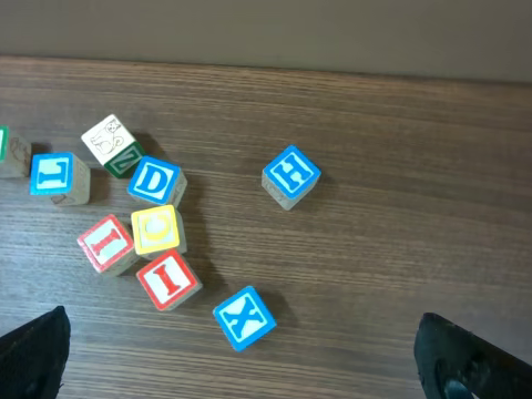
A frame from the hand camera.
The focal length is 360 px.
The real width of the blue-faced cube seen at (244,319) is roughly 1 inch.
